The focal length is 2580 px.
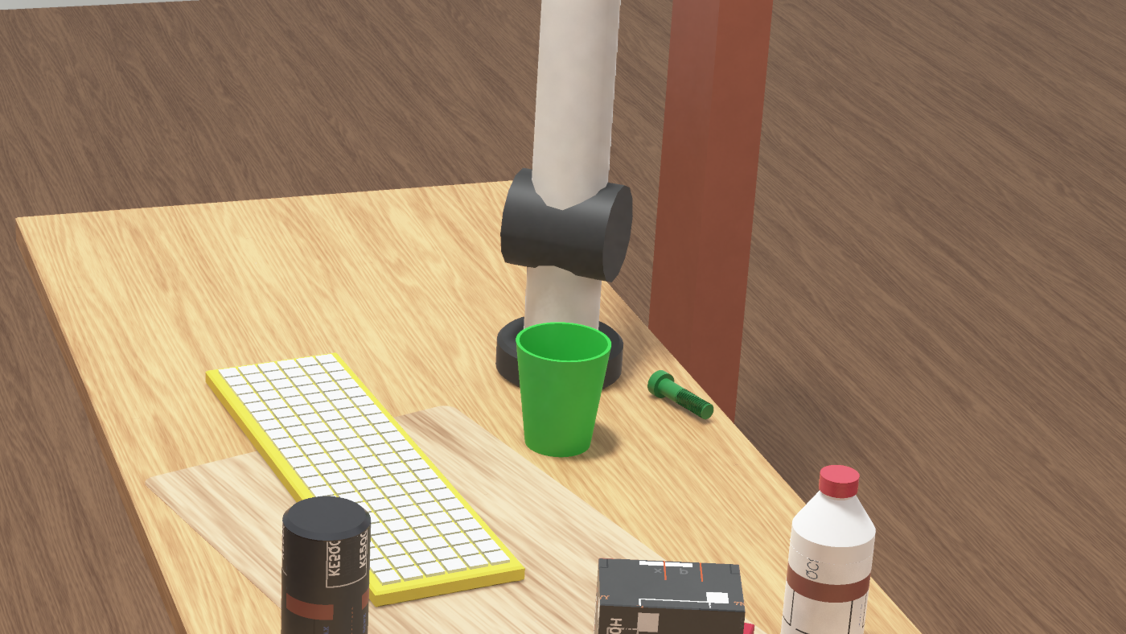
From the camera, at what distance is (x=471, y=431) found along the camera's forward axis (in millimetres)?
2337

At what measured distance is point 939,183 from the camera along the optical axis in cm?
558.6

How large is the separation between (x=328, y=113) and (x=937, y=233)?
140.5 cm

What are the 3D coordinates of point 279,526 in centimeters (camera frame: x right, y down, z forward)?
(-23.7, 17.5, 215.5)

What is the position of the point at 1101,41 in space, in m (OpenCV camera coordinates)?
(1.378, -0.705, 6.600)

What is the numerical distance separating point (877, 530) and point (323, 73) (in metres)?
2.361

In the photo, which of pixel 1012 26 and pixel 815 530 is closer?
pixel 815 530

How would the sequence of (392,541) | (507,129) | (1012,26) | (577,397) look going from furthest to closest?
(1012,26)
(507,129)
(577,397)
(392,541)

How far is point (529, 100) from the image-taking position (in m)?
5.938

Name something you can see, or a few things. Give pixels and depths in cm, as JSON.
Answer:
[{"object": "keyboard", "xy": [367, 467], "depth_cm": 222.8}, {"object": "cup", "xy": [560, 385], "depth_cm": 226.1}]

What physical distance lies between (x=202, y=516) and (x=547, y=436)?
0.322m

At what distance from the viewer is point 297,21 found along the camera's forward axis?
20.933ft

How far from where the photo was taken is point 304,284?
2.621 meters

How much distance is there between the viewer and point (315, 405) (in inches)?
91.74

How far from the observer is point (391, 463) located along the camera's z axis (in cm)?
223.6

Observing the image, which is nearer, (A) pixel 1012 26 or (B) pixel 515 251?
(B) pixel 515 251

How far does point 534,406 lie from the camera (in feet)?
7.490

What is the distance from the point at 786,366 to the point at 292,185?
1.241 meters
